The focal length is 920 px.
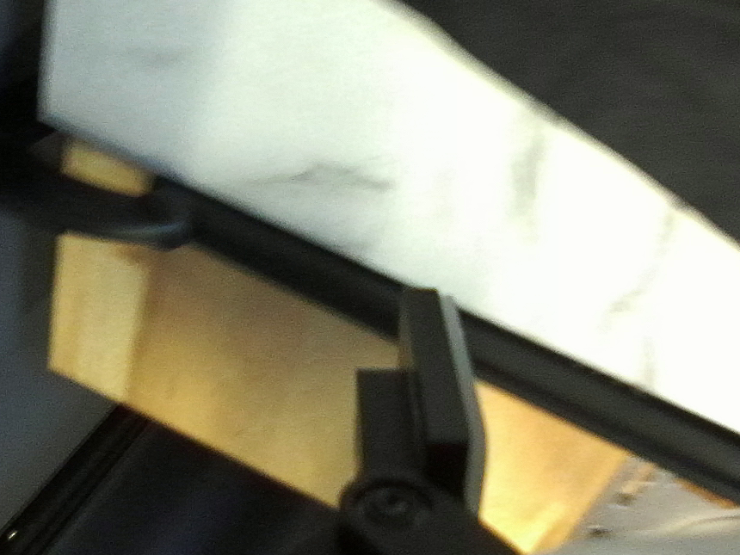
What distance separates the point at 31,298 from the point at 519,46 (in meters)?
0.342

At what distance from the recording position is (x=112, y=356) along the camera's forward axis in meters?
0.495

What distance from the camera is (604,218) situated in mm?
349

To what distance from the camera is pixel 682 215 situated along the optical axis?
1.111ft

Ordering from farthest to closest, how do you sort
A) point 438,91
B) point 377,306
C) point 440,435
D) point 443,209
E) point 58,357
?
point 58,357 → point 377,306 → point 443,209 → point 438,91 → point 440,435

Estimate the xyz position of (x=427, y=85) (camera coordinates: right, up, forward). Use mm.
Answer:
(20, 69, 346)

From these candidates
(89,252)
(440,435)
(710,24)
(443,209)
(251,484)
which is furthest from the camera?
(251,484)

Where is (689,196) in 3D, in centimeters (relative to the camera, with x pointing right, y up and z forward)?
(10.9, 2.7, 33.2)

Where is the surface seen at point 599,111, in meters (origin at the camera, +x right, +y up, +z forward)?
(0.077, 0.056, 0.327)

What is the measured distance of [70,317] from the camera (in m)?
0.489

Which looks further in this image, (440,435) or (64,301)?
(64,301)

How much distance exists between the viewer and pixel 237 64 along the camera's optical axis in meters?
0.367

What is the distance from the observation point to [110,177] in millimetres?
418

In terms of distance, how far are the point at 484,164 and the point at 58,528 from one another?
0.495m

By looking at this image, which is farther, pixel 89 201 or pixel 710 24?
pixel 89 201

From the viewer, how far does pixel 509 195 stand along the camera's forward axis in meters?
0.358

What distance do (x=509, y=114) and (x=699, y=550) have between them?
27.3 centimetres

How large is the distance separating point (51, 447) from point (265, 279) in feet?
1.144

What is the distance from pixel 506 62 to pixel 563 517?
0.218 meters

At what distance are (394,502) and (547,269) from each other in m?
0.272

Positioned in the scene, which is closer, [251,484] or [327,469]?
[327,469]

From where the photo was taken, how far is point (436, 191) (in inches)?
14.45

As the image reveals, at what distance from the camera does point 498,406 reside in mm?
418
